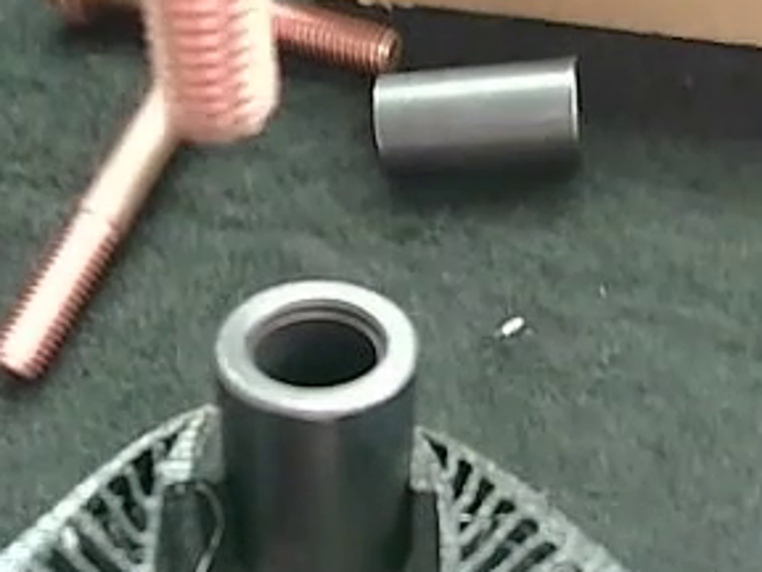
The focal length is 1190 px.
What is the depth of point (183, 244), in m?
0.221
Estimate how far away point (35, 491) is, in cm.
20.2
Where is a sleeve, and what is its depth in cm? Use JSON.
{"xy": [313, 435], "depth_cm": 10.8}
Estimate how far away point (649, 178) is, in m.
0.209
